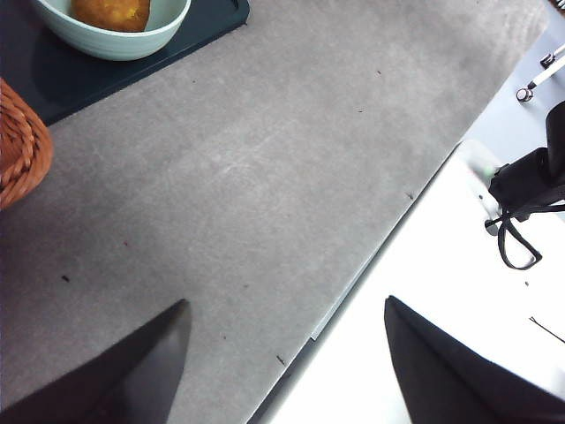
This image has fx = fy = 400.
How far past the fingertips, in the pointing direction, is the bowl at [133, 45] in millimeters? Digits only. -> 214
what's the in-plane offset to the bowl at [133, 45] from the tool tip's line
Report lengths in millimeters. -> 115 to the left, 82 up
